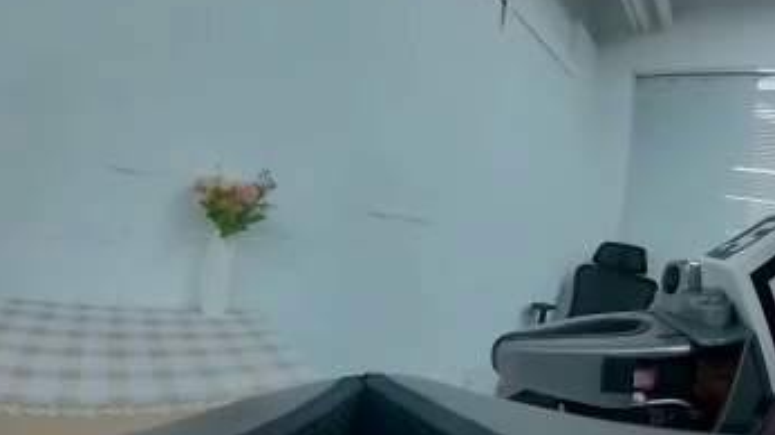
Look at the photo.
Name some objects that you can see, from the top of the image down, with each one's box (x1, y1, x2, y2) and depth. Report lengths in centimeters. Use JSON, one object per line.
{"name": "white flower vase", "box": [199, 231, 233, 316], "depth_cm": 76.3}
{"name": "black office chair", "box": [531, 242, 656, 325], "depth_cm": 174.7}

